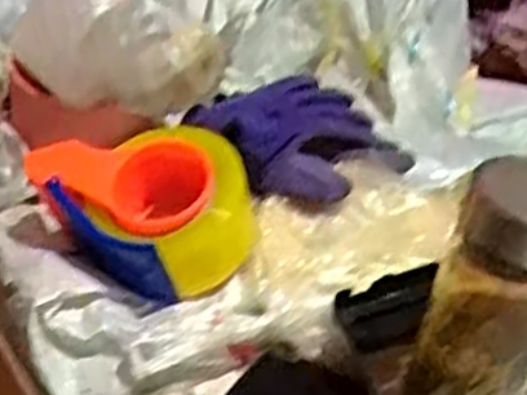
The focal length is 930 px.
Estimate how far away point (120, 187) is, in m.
0.66
